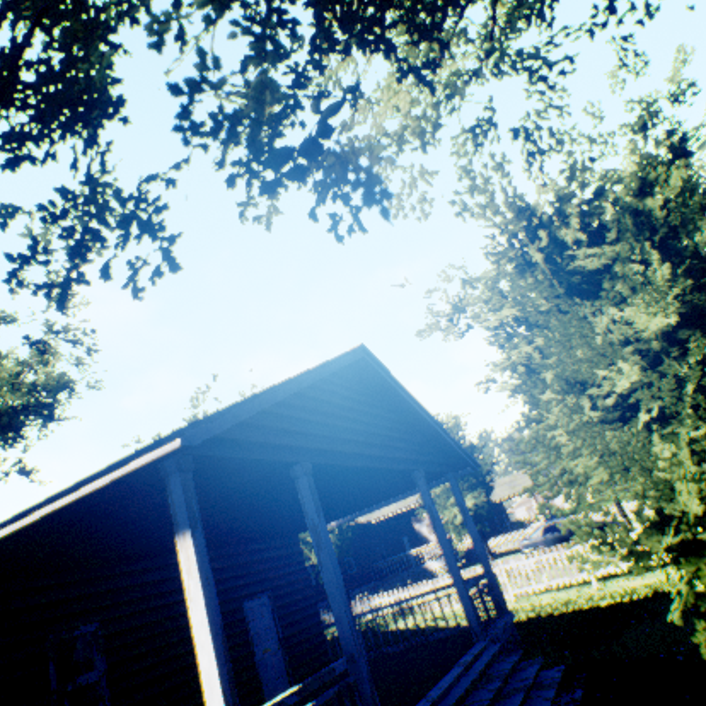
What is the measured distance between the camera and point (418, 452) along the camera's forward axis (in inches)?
498

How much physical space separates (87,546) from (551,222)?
26.0 feet

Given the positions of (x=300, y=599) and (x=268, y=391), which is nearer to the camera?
(x=268, y=391)

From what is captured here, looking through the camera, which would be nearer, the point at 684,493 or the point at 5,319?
the point at 684,493

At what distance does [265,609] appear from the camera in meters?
13.5

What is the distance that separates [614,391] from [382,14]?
5.34 m

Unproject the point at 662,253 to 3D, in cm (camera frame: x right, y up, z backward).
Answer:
(304, 100, -547)

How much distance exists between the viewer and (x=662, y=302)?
534 centimetres

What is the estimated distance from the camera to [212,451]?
6.09 meters

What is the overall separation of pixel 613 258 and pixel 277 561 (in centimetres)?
1189

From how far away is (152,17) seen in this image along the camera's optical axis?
2.46 feet

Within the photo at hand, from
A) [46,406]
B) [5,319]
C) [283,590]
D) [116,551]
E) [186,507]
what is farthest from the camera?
[46,406]

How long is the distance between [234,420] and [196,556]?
1365 millimetres

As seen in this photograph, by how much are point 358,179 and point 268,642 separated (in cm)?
1439

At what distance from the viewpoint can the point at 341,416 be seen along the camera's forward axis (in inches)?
382

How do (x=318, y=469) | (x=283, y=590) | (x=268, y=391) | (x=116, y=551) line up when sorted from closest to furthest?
(x=268, y=391), (x=318, y=469), (x=116, y=551), (x=283, y=590)

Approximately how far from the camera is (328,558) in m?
7.29

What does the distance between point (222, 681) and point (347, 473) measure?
4963 mm

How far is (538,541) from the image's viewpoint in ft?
84.6

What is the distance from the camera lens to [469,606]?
1116cm

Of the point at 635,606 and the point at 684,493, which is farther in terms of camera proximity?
the point at 635,606

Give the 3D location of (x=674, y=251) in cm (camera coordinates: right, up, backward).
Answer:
(289, 93, -500)

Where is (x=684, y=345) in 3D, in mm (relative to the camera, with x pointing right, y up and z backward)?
(3012, 82, -5096)
